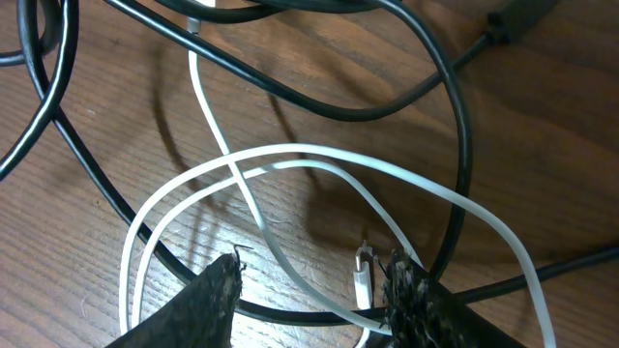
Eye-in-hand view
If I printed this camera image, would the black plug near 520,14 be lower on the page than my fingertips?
No.
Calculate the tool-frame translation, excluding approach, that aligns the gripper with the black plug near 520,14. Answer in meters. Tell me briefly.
Move 0.089m to the right and 0.078m up.
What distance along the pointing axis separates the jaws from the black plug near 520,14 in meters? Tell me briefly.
0.075m in the pointing direction.
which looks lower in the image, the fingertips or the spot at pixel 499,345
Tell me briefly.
In the image, the spot at pixel 499,345 appears lower than the fingertips.
